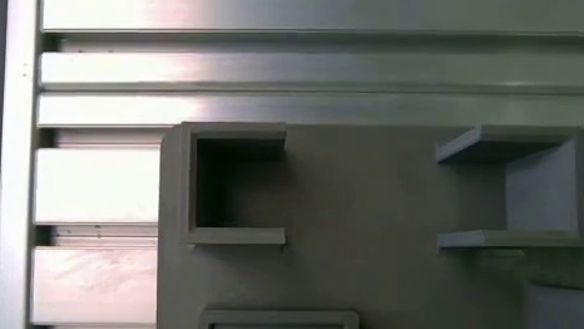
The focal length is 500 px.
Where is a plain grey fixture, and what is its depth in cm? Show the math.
Location: (539, 160)
Endpoints: (510, 127), (511, 246)
Apparent size = √((511 − 510)² + (246 − 127)²) = 119 px
Actual size ≈ 3.8 cm
Depth = focal length × actual size / apparent size = 500 × 3.8 / 119 = 16.0 cm
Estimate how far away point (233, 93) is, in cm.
20.4
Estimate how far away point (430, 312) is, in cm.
19.0
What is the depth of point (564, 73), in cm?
20.3
